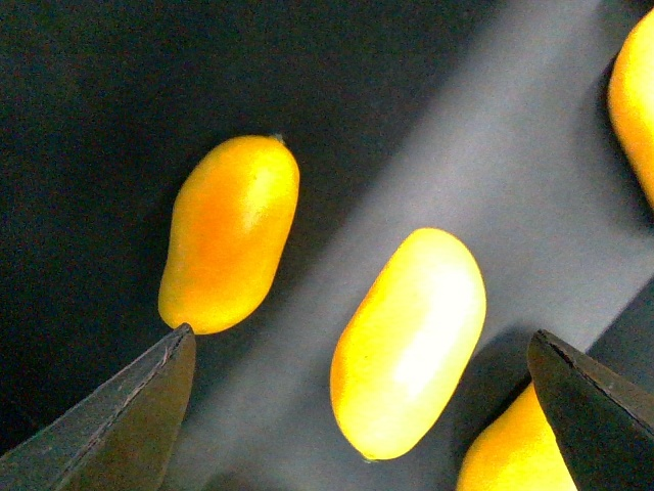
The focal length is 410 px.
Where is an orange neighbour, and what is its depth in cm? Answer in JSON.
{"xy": [231, 235], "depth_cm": 20.5}
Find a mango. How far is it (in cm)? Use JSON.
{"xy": [408, 343], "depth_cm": 18.6}
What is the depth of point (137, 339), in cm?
26.8
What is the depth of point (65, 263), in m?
0.277
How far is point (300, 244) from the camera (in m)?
0.246
